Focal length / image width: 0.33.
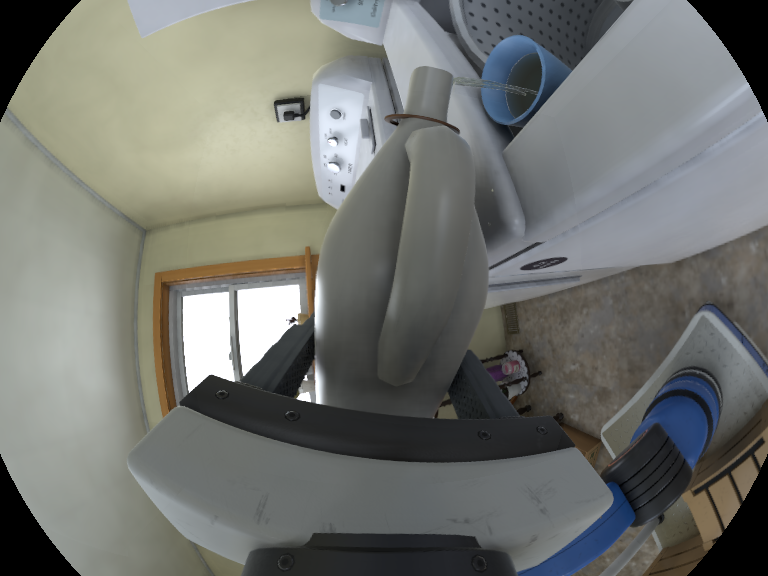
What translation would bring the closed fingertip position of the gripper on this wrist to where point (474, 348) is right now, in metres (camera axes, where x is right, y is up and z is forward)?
(0.547, -0.329, 1.218)

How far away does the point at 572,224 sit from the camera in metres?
0.122

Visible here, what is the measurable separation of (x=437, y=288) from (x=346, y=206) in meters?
0.061

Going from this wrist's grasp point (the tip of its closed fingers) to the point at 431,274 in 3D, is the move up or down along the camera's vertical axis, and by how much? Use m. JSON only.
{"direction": "up", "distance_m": 0.039}

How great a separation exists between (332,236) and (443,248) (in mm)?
55

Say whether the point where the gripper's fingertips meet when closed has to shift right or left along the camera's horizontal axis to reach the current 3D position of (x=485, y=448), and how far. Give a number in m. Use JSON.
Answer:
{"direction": "right", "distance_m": 0.032}

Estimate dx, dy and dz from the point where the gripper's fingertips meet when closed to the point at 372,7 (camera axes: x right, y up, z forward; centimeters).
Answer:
(-2.0, 57.4, 6.0)

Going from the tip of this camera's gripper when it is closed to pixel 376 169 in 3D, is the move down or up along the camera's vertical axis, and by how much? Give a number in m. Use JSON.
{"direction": "up", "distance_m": 0.087}

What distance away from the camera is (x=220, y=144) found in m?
0.781

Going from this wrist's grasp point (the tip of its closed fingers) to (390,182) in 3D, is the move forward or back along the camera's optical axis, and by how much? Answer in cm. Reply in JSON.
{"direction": "back", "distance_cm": 10.9}

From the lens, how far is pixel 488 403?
0.100 metres

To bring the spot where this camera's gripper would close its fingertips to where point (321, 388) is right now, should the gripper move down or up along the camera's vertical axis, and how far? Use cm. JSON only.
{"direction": "down", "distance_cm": 2.1}

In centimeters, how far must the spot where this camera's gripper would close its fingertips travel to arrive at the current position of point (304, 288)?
128.6

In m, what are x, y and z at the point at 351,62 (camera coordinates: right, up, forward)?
(-0.089, 0.615, 0.489)

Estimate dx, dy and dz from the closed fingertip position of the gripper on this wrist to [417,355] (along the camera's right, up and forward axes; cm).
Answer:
(1.4, 1.2, -12.0)

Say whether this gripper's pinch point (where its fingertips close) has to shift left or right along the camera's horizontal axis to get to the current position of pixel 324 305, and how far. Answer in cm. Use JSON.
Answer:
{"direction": "left", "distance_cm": 2.3}

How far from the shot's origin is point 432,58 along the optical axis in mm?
187

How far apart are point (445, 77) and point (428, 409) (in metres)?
0.177

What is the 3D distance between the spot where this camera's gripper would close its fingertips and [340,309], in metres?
0.113

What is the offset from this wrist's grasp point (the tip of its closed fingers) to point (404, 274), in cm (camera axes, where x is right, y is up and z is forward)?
(0.8, 3.9, -13.5)
